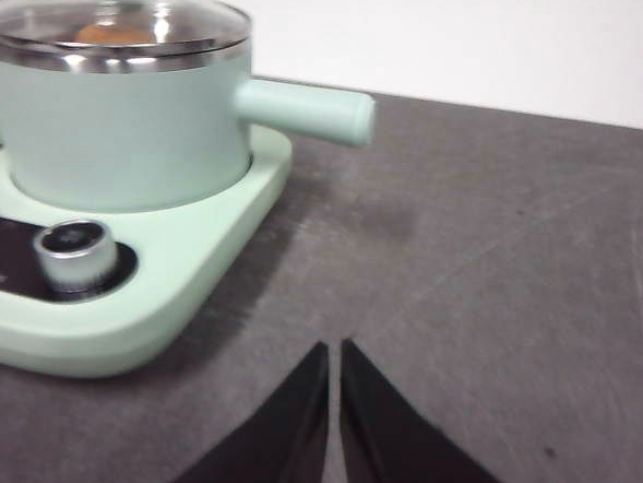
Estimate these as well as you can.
Could you work out the distance between the spot at pixel (453, 98) and the potato at pixel (111, 32)? Answer: 53.4 cm
So how far away from us is the potato at pixel (111, 32) in this picture? Answer: 25.2 cm
Need the farther of the spot at pixel (429, 430) and the spot at pixel (591, 72) from the camera. Answer: the spot at pixel (591, 72)
what depth is the spot at pixel (397, 167) at Answer: 49.8 cm
Estimate the camera's range to the spot at pixel (270, 157). Answer: 36.5 cm
Please tell me the depth of the spot at pixel (15, 187) as seen from the camera. Answer: 30.3 cm
Let me know the depth of the spot at pixel (414, 81). Answer: 68.9 cm
Guess how far the spot at pixel (453, 98) is from the lens. Answer: 68.9 cm
